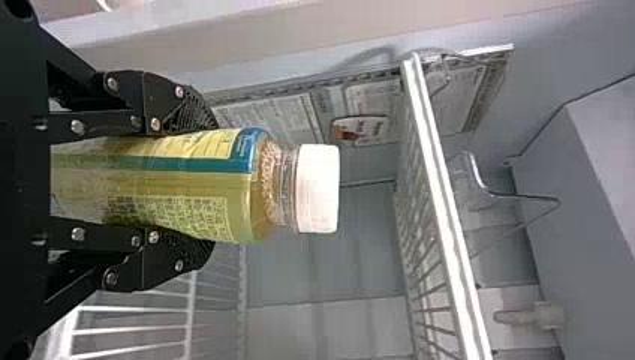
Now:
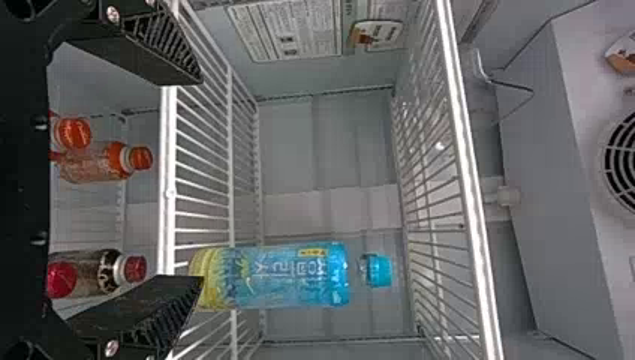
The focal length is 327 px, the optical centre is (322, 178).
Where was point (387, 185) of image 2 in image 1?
[393, 298]
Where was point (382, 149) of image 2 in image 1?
[386, 251]
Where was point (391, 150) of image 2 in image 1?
[398, 254]
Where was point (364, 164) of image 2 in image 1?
[366, 269]
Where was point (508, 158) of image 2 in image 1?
[541, 263]
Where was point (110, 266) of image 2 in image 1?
out of view
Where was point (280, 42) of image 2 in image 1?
hidden
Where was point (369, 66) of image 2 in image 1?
[361, 161]
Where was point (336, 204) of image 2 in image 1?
[332, 322]
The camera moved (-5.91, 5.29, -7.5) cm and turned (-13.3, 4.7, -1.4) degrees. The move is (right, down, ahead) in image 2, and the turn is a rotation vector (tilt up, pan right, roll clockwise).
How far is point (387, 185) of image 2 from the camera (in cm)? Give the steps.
Match in image 1: (393, 298)
Lens distortion: small
Corrected for the turn = (393, 298) rotated by (13.3, -4.7, 1.4) degrees = (360, 217)
Parallax in y = 217 - 185 = 32 px
Pixels from centre = 217 - 178 = 39 px
Depth = (focal length × move down - pixels from centre × move ahead) / parallax = (327 × 5.29 - 39 × (-7.5)) / 32 = (1729.83 - (-292.5)) / 32 = 2022.33 / 32 = 63.2 cm
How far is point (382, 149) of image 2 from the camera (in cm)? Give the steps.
Match in image 1: (386, 251)
Lens distortion: small
Corrected for the turn = (386, 251) rotated by (13.3, -4.7, 1.4) degrees = (356, 175)
Parallax in x = 356 - 382 = -26 px
Pixels from centre = 356 - 322 = 34 px
Depth = (focal length × move right - pixels from centre × move ahead) / parallax = (327 × (-5.91) - 34 × (-7.5)) / (-26) = (-1932.57 - (-255)) / (-26) = -1677.57 / (-26) = 64.5 cm
